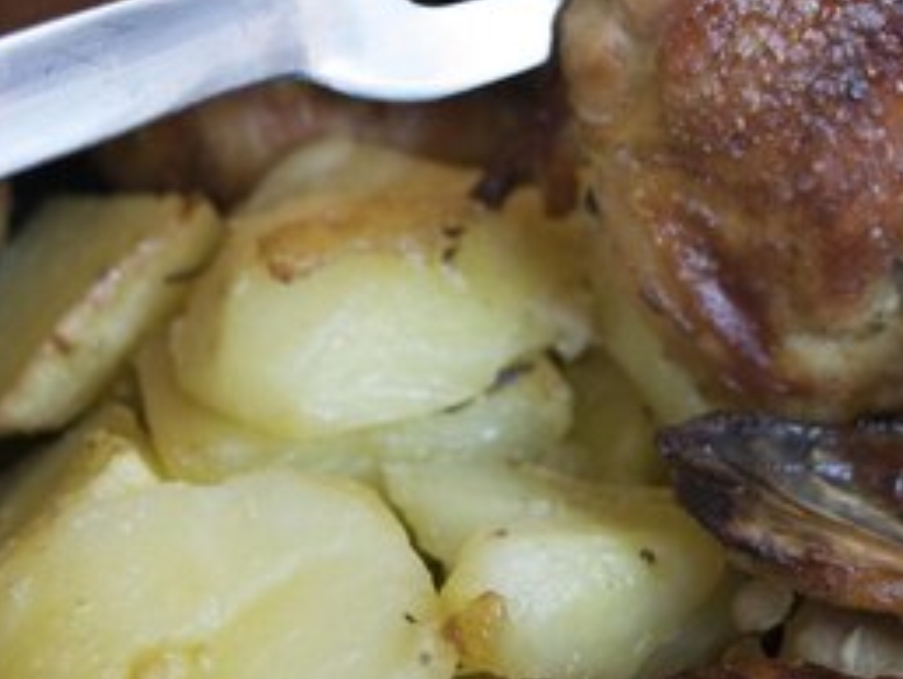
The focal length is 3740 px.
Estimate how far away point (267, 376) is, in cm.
44.1
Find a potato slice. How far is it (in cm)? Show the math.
Position in the image: (355, 453)
Edges: (152, 432), (568, 425)
Apparent size = sqrt((568 - 152)**2 + (432 - 425)**2) = 416 px
Real size ~ 5.0 cm
Depth = focal length * real size / apparent size = 3740 * 5.0 / 416 = 45.0 cm
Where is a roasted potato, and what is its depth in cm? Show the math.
Position in the image: (376, 302)
Edges: (169, 351), (582, 253)
Apparent size = sqrt((582 - 169)**2 + (351 - 253)**2) = 424 px
Real size ~ 5.1 cm
Depth = focal length * real size / apparent size = 3740 * 5.1 / 424 = 45.0 cm
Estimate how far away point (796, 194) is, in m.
0.42
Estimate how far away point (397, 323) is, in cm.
44.8
